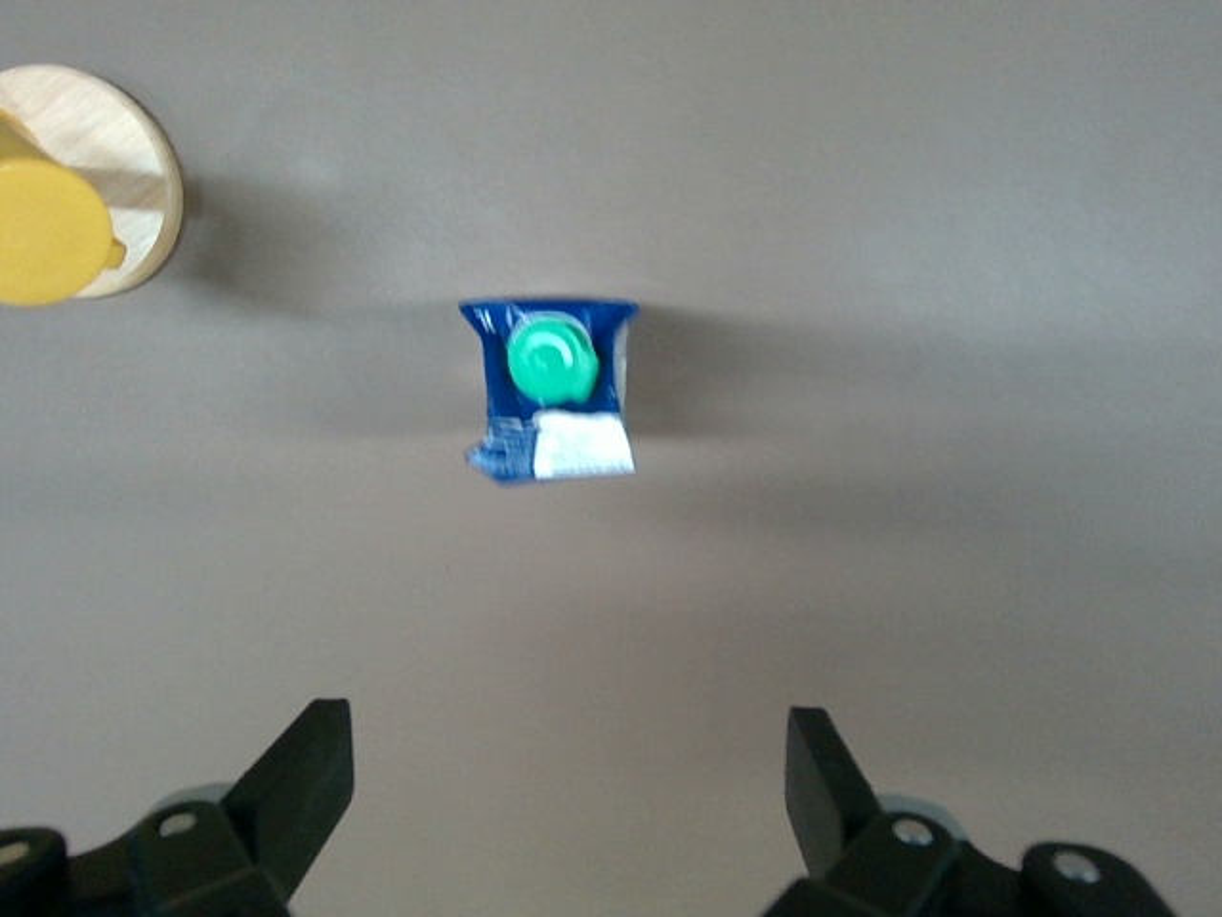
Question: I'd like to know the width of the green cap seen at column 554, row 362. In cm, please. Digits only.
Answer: 3.4

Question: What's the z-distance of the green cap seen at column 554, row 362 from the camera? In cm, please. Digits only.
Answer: 28.1

